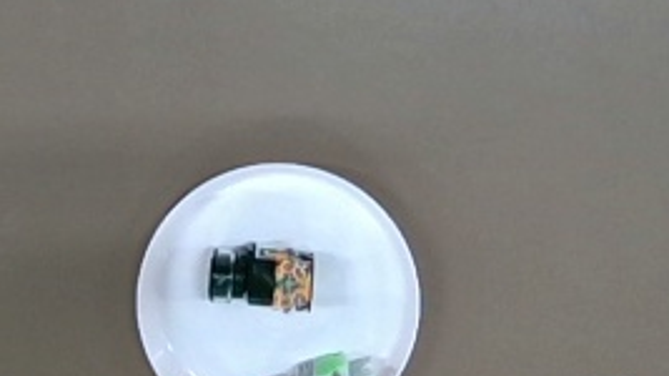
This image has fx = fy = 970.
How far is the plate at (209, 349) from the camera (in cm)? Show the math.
Physical size ~ 18.5 cm
Opposite edges: (136, 303), (419, 303)
Size in pixels = 419 - 136 = 283 px
Depth = focal length * physical size / size in pixels = 970 * 18.5 / 283 = 63.4 cm
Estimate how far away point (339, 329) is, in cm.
64.5
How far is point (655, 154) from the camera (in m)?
0.644
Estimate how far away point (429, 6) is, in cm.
64.1
